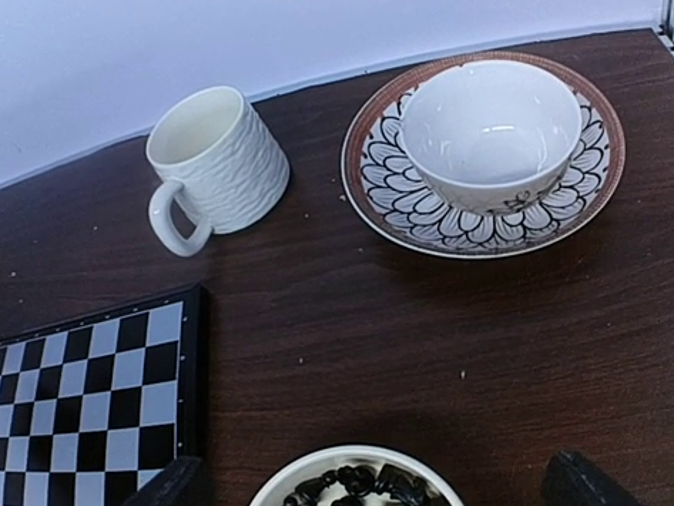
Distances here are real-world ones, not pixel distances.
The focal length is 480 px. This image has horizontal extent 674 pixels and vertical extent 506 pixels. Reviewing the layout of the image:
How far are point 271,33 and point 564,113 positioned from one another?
0.318 meters

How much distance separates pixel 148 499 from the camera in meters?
0.077

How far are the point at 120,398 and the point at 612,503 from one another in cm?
33.9

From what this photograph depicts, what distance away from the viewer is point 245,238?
1.298 feet

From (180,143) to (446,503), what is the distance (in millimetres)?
339

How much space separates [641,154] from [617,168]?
6.9cm

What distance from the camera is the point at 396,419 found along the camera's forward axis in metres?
0.276

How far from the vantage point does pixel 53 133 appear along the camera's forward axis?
1.905 feet

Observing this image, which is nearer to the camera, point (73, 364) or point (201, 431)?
point (201, 431)

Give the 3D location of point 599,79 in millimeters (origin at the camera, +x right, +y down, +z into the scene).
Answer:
(237, -157, 373)

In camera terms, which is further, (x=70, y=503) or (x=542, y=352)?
(x=70, y=503)

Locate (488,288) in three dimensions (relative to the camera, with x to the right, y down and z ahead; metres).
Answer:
(0.098, 0.024, 0.304)

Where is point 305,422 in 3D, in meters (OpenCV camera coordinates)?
(-0.021, 0.107, 0.293)

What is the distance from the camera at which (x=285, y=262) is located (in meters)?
0.368

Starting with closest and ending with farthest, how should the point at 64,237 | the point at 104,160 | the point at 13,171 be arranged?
1. the point at 64,237
2. the point at 104,160
3. the point at 13,171

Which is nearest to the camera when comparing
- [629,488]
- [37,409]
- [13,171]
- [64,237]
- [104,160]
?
[629,488]

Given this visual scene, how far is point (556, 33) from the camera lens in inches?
16.88

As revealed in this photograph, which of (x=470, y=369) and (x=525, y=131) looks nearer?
(x=470, y=369)

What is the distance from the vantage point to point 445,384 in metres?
0.278

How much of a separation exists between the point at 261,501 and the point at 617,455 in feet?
0.644

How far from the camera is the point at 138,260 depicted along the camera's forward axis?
1.392ft

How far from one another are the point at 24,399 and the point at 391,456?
331 mm

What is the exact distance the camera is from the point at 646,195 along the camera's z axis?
298 mm
